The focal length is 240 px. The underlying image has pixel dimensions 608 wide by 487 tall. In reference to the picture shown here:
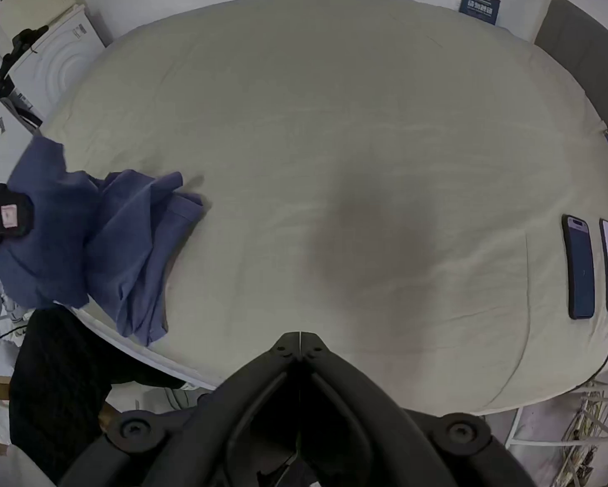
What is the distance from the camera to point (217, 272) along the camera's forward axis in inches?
9.17

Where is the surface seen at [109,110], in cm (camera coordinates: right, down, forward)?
(-44.3, -29.2, 35.8)

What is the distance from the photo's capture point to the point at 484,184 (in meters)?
0.231

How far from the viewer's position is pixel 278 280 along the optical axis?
0.737 feet

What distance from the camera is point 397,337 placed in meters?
0.197

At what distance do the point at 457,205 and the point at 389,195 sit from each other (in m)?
0.082

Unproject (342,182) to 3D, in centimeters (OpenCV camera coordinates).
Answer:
(4.2, -6.5, 24.7)

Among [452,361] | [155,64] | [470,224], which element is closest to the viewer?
[452,361]

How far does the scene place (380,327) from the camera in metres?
0.202

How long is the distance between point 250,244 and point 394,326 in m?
0.162

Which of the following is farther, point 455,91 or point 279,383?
point 455,91

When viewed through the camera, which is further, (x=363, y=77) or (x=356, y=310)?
(x=363, y=77)

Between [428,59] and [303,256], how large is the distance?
432mm

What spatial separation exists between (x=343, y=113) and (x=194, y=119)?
21.9 centimetres

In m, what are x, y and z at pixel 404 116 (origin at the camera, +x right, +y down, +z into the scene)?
(0.136, -0.169, 0.269)

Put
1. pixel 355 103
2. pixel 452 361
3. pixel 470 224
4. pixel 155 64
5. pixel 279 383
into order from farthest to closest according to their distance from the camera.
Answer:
pixel 155 64 > pixel 355 103 > pixel 470 224 > pixel 452 361 > pixel 279 383

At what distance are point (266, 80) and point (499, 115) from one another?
1.270ft

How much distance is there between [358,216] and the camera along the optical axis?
0.235 m

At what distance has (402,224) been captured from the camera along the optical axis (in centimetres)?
22.8

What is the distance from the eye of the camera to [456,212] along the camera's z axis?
22.5cm

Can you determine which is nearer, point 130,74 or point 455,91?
point 455,91

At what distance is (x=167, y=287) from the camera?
234mm

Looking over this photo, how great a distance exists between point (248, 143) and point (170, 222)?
13.6cm
